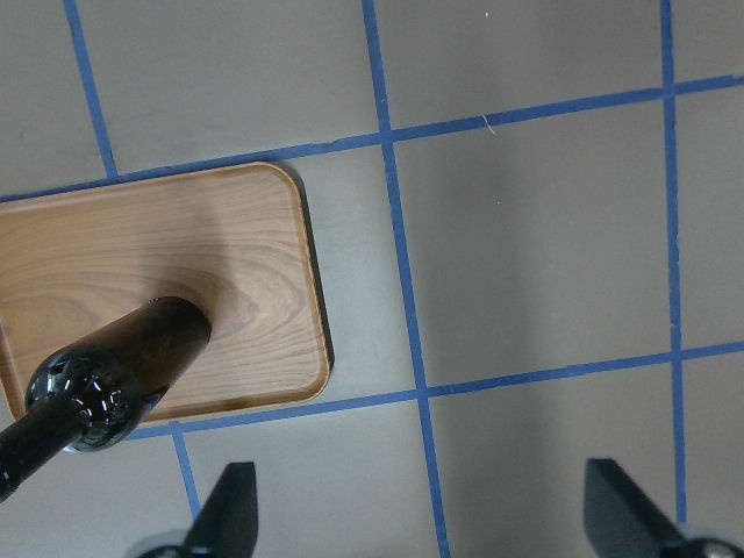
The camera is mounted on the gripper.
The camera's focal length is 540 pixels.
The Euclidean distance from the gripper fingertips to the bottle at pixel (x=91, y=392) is 9.5 inches.
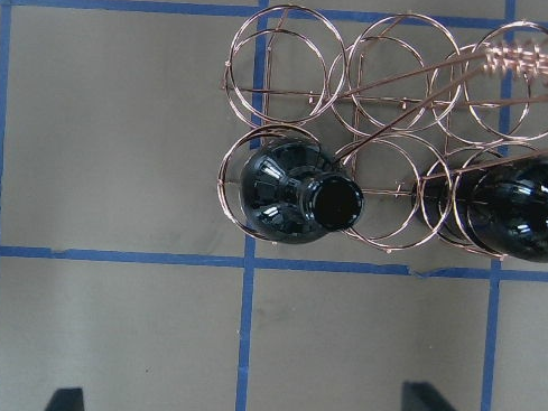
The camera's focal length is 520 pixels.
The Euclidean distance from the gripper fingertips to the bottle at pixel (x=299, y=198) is 4.7 inches.
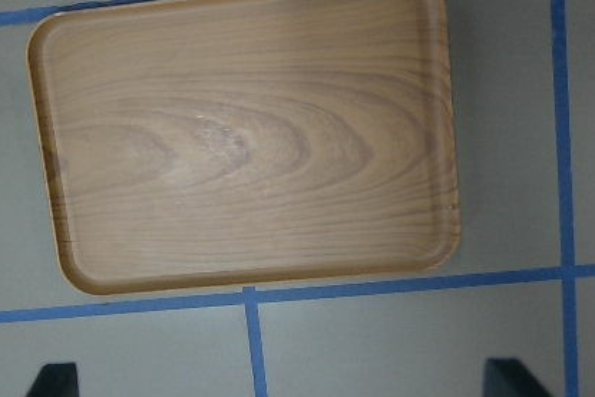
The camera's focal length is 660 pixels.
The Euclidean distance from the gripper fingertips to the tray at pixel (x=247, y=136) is 13.6 inches.
